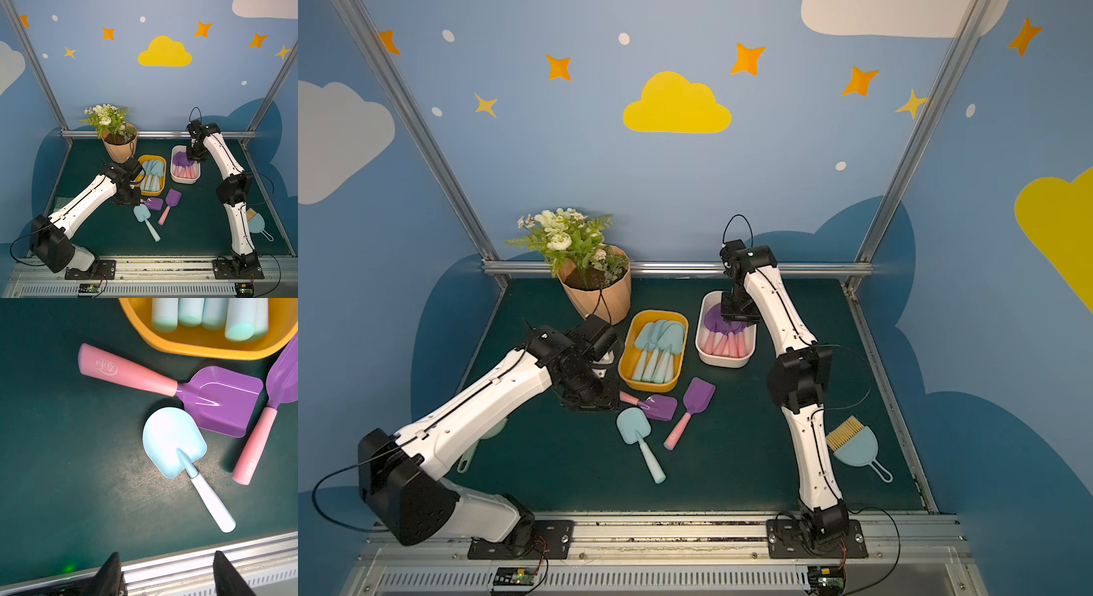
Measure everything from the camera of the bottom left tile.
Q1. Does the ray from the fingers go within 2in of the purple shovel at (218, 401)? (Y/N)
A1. N

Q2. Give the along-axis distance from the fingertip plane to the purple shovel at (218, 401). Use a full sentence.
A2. The purple shovel at (218, 401) lies ahead of the gripper tips, along the gripper axis, by 15.4cm.

